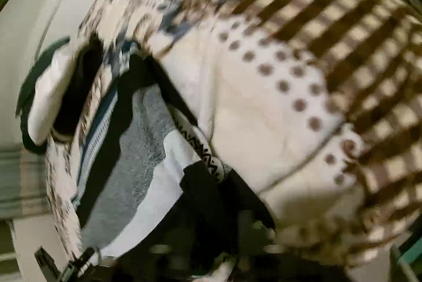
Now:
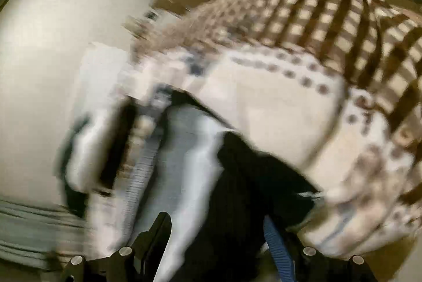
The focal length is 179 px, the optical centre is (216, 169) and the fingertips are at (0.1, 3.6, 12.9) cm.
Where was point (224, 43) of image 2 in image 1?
[212, 2]
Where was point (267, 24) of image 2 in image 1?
[278, 1]
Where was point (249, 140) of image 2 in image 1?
[210, 145]
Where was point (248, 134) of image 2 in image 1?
[210, 137]
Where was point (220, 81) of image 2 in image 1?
[194, 53]
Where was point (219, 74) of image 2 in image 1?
[194, 43]
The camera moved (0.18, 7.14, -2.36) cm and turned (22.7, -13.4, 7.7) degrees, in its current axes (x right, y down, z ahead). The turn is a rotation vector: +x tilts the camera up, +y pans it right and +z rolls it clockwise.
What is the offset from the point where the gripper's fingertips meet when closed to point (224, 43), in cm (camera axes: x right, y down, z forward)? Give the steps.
In image 1: (212, 2)
Lens distortion: too large to triangulate
Depth by eye ≈ 24.1 cm
Right of the camera ≈ 1.2 cm
Down from the camera ≈ -20.7 cm
Offset = (right, down, depth) − fingertips = (1.2, -20.7, 24.1) − (0.1, 3.6, 12.9) = (1.1, -24.3, 11.2) cm
Between the fingers? no
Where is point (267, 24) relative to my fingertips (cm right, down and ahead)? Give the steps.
In image 1: (278, 1)
Lens distortion: large, but it mostly cancels out here
Without the rotation = (278, 1) rotated by (-22.7, 13.4, -7.7) degrees = (292, 87)
Shift in y = 87 − 24 = 63 px
Pixels from centre = 87 − 169 = -82 px
Depth = (focal length × move down − pixels from centre × move ahead) / shift = (179 × 7.14 − (-82) × (-2.36)) / 63 = (1278.06 − 193.52) / 63 = 1084.54 / 63 = 17.2 cm
Right of the camera ≈ 6.8 cm
Down from the camera ≈ -19.3 cm
Offset = (right, down, depth) − fingertips = (6.8, -19.3, 17.2) − (0.1, 3.6, 12.9) = (6.7, -22.9, 4.3) cm
Between the fingers? no
